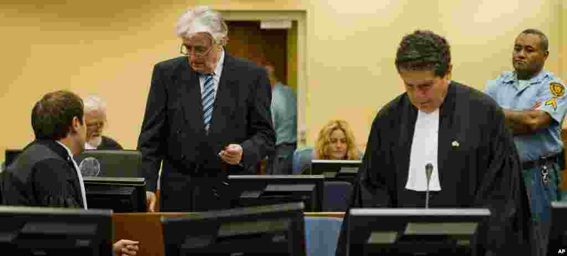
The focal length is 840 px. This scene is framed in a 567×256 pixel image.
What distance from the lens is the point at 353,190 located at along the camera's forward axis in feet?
10.9

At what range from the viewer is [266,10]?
8.57 metres

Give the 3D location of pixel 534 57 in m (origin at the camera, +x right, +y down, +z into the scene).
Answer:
(1.66, -0.47, 5.59)

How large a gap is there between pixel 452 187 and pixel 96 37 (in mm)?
6109

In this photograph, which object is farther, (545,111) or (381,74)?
(381,74)

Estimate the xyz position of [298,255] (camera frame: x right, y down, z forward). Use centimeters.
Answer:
(5, 38, 251)

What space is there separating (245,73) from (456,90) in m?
1.46

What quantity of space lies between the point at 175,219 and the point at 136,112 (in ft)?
21.0

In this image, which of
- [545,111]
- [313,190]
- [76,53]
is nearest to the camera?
[313,190]

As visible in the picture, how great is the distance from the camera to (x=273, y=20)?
8.69 m

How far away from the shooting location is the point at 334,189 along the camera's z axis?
184 inches

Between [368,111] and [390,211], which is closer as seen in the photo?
[390,211]

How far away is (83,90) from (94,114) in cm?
271

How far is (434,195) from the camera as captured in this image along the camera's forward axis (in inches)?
125

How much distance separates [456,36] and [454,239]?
6362mm

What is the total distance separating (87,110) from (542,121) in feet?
10.1

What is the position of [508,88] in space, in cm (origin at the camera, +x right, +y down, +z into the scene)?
(151, -26, 567)

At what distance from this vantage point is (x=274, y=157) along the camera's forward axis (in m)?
8.74

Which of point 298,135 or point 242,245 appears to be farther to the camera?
point 298,135

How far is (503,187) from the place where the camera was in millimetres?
3025

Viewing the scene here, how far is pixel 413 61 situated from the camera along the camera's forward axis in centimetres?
298

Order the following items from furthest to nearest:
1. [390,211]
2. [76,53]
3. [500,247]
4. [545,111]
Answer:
1. [76,53]
2. [545,111]
3. [500,247]
4. [390,211]

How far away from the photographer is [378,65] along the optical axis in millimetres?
8617
